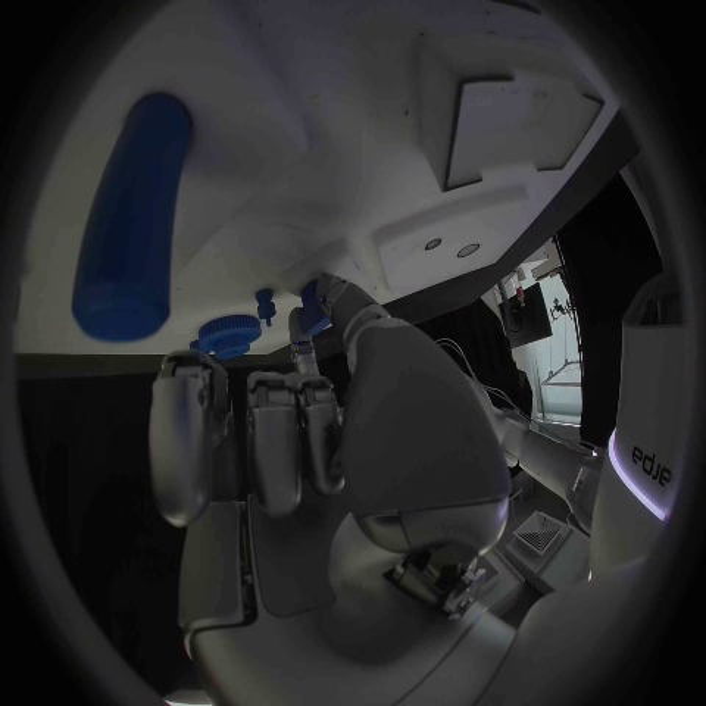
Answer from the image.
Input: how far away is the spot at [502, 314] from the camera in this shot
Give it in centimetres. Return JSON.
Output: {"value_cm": 129.0}
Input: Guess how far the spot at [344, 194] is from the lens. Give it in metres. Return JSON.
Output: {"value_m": 0.079}
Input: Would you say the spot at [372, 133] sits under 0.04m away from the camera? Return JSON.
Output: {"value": false}
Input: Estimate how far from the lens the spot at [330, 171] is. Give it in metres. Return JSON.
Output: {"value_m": 0.065}
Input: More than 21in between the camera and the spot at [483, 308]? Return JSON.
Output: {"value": true}
